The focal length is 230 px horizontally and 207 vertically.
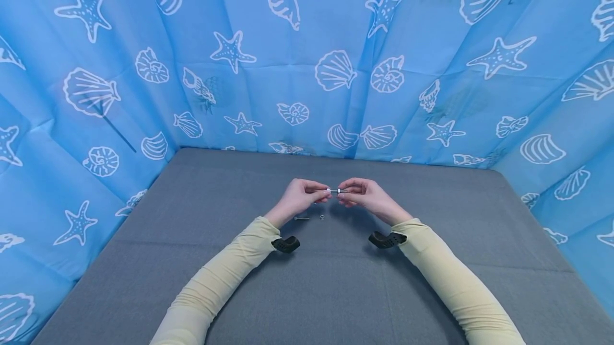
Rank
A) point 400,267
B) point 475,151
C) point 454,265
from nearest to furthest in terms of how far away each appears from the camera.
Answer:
point 454,265, point 400,267, point 475,151

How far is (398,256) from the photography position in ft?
1.604

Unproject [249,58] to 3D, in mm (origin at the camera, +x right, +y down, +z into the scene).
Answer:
(-114, -269, 484)

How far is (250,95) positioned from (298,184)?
287 mm

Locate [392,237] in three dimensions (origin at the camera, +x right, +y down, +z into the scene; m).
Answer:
(0.171, 0.140, 0.433)

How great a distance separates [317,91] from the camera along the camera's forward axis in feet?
1.841

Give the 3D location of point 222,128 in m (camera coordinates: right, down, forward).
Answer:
(-0.239, -0.141, 0.676)

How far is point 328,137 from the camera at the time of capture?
25.71 inches

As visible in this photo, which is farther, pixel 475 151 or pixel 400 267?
pixel 475 151

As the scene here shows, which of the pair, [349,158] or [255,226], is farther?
[349,158]

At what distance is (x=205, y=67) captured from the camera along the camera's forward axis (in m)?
0.539

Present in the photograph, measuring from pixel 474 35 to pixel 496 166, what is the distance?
18.16 inches

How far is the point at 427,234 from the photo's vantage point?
397 mm

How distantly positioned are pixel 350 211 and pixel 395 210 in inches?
6.05

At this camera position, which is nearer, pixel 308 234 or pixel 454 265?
pixel 454 265

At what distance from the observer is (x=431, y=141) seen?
0.631 m

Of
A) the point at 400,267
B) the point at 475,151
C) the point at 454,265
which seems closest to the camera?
the point at 454,265

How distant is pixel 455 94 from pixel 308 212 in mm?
464

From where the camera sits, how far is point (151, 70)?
0.570m

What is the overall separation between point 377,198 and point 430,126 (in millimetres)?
309

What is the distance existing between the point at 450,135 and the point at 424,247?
37.8 cm

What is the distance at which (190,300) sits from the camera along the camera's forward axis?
35.6cm

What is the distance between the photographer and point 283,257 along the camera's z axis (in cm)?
48.5
